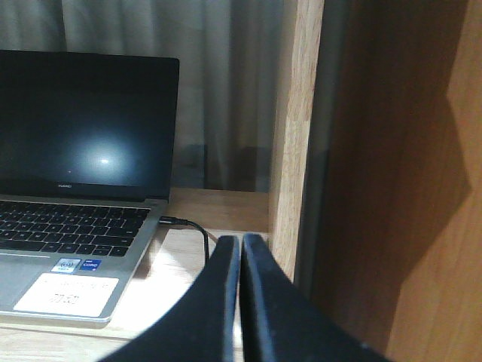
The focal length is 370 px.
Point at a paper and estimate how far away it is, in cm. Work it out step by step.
Location: (83, 296)
Opposite edges: (27, 291), (107, 298)
Size in pixels = sqrt((107 - 27)^2 + (298 - 291)^2) = 80 px
Actual size ≈ 7.8 cm
Depth = focal length * actual size / size in pixels = 370 * 7.8 / 80 = 36.1 cm
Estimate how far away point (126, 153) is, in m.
0.543
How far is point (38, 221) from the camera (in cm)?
47.8
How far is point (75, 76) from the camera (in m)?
0.554
